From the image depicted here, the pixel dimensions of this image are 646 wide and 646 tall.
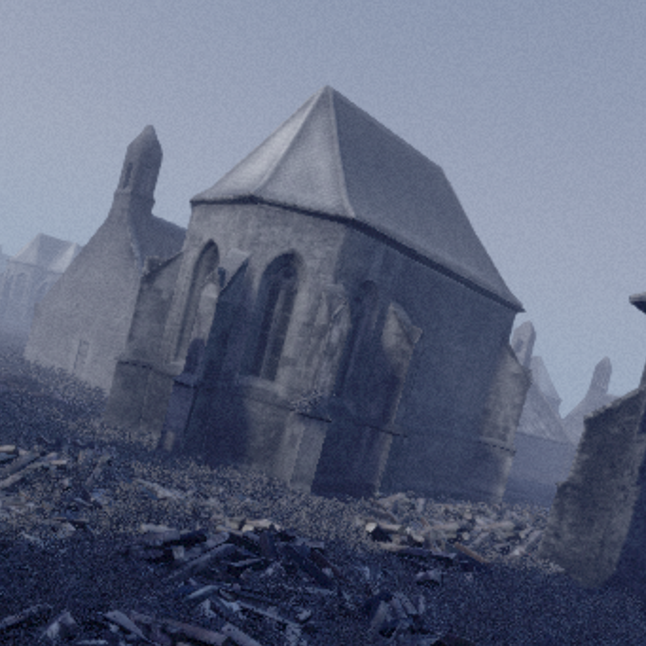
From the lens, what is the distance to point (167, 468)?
14255 mm

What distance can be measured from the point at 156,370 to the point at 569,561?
488 inches

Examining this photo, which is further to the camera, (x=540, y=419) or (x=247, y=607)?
(x=540, y=419)

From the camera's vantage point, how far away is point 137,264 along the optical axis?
2706 cm

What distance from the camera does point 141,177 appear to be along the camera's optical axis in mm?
29624

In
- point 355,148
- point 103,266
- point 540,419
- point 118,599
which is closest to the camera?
point 118,599

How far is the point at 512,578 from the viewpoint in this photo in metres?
12.3

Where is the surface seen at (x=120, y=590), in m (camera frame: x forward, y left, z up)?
(6.89, 2.49, -3.27)

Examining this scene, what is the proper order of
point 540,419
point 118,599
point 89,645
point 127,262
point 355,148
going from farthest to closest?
1. point 540,419
2. point 127,262
3. point 355,148
4. point 118,599
5. point 89,645

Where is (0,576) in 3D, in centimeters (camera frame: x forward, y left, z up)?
(641, 375, -295)

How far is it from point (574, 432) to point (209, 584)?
214ft

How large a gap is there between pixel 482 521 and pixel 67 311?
23563 millimetres

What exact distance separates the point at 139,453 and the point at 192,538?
699 centimetres

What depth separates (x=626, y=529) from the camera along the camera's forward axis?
14.9 m

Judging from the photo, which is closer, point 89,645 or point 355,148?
point 89,645

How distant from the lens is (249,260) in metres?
16.7

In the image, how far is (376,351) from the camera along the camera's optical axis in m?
18.7

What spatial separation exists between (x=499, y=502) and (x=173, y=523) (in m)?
16.0

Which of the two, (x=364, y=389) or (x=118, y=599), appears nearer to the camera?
(x=118, y=599)

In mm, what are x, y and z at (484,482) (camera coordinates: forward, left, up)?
(23259, -5924, -6104)

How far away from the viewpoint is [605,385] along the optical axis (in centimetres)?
7176

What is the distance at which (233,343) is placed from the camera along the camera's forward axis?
652 inches

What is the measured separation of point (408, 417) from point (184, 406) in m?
8.14
